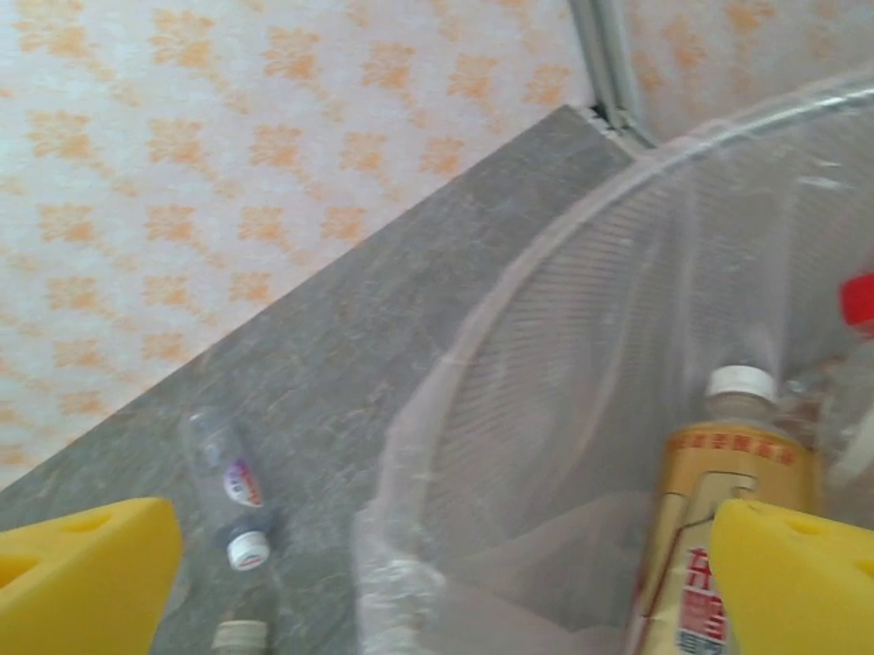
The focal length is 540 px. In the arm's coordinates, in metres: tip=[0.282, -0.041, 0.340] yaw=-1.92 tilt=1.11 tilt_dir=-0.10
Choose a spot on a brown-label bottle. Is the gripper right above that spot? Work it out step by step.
Brown-label bottle: pixel (724, 478)
Going straight down, the gripper lands at: (675, 639)
Gap right in the image ≈ 0.049 m
Gap up in the image ≈ 0.046 m
Image right, in the arm's axes = (cos(yaw), sin(yaw)) = (cos(-1.92), sin(-1.92)) = (-0.342, -0.940)
Image up, in the arm's axes = (-sin(yaw), cos(yaw)) = (0.940, -0.342)
Move = gap right × image right + gap up × image up = 0.049 × (-0.342, -0.940) + 0.046 × (0.940, -0.342) = (0.026, -0.062) m
Target = tip + move = (0.282, -0.041) + (0.026, -0.062) = (0.308, -0.103) m
Distance to move = √(0.026² + (-0.062)²) = 0.067 m
Lined up (within 0.02 m)? 0.067 ≥ 0.02, so no
